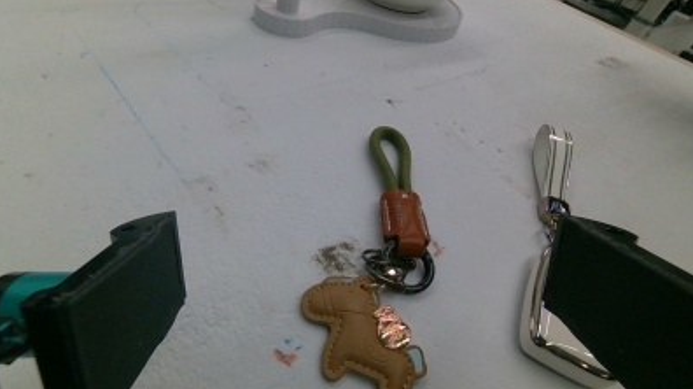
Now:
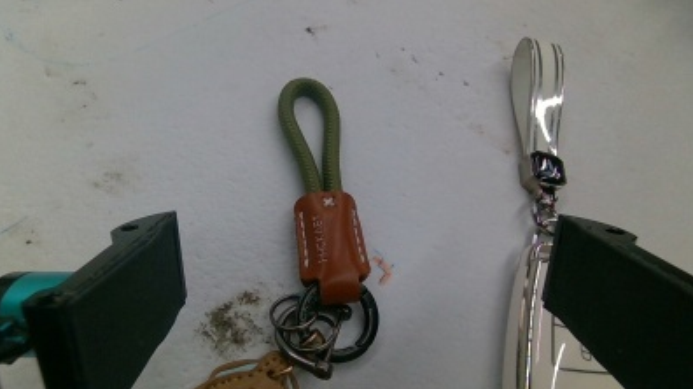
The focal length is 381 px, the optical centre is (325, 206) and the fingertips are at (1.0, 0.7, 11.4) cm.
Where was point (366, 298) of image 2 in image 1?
[427, 257]
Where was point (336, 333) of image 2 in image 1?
[406, 273]
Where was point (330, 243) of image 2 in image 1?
[405, 219]
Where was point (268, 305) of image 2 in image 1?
[359, 253]
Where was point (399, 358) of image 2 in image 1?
[447, 301]
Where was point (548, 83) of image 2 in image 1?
[560, 154]
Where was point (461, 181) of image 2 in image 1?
[494, 207]
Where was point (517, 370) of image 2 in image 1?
[530, 318]
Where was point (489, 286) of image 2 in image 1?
[512, 273]
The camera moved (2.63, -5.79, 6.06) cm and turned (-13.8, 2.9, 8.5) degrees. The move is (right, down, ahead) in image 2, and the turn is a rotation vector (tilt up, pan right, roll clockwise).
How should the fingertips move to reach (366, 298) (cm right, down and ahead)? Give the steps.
In image 1: (427, 257)
Lens distortion: small
With the camera's turn undone = (427, 257) rotated by (13.8, -2.9, -8.5) degrees = (406, 151)
Shift in y = 151 - 298 = -147 px
Pixels from centre = 151 - 206 = -55 px
Depth = (focal length * move down - pixels from centre * move ahead) / shift = (381 * (-5.79) - (-55) * 6.06) / (-147) = (-2205.99 - (-333.3)) / (-147) = -1872.69 / (-147) = 12.7 cm
Right of the camera = (x - centre x) * depth / focal length = (366 - 325) * 12.7 / 381 = 1.4 cm
Down from the camera = (y - centre y) * depth / focal length = (298 - 206) * 12.7 / 381 = 3.1 cm
From the fingertips = (right, down, depth) - fingertips = (1.4, 3.1, 12.7) - (1.0, 0.7, 11.4) = (0.4, 2.4, 1.3) cm
If I closed now, would that point be between the fingertips? no
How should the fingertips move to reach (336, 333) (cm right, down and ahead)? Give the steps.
In image 1: (406, 273)
Lens distortion: small
With the camera's turn undone = (406, 273) rotated by (13.8, -2.9, -8.5) degrees = (387, 170)
Shift in y = 170 - 333 = -163 px
Pixels from centre = 170 - 206 = -36 px
Depth = (focal length * move down - pixels from centre * move ahead) / shift = (381 * (-5.79) - (-36) * 6.06) / (-163) = (-2205.99 - (-218.16)) / (-163) = -1987.83 / (-163) = 12.2 cm
Right of the camera = (x - centre x) * depth / focal length = (336 - 325) * 12.2 / 381 = 0.4 cm
Down from the camera = (y - centre y) * depth / focal length = (333 - 206) * 12.2 / 381 = 4.1 cm
From the fingertips = (right, down, depth) - fingertips = (0.4, 4.1, 12.2) - (1.0, 0.7, 11.4) = (-0.6, 3.4, 0.8) cm
If I closed now, would that point be between the fingertips? no
